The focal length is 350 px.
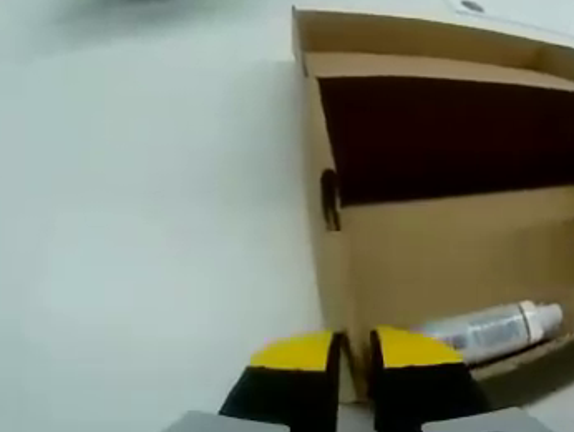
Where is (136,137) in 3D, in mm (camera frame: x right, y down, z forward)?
(-130, -62, 274)

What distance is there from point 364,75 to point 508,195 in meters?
0.158

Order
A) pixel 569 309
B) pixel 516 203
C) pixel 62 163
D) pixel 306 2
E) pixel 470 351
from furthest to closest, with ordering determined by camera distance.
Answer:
pixel 306 2 > pixel 62 163 > pixel 516 203 > pixel 569 309 > pixel 470 351

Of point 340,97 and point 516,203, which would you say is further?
point 516,203

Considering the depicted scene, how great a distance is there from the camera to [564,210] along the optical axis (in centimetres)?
22.5

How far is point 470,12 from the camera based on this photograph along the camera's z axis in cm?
41.1

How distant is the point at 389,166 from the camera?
0.748 feet

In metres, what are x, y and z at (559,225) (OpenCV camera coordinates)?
(0.215, 0.014, 0.219)

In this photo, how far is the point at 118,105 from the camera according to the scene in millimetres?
296

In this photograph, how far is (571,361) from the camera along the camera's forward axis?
166 millimetres

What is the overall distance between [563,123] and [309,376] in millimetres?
261

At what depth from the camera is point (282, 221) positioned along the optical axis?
23.2cm

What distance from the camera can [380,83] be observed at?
178 mm

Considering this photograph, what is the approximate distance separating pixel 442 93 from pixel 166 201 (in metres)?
0.196

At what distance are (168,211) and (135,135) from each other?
88 mm

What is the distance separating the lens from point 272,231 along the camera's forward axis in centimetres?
22.8

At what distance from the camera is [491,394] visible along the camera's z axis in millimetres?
165

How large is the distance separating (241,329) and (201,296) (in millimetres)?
32

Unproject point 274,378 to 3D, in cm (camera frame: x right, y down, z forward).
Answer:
(-0.5, 4.1, 8.3)

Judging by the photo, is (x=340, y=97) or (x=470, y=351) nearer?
(x=470, y=351)

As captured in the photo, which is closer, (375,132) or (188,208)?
(375,132)

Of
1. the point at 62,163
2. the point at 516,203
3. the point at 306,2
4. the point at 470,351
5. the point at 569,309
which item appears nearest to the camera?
the point at 470,351

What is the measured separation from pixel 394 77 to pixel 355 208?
0.093 meters
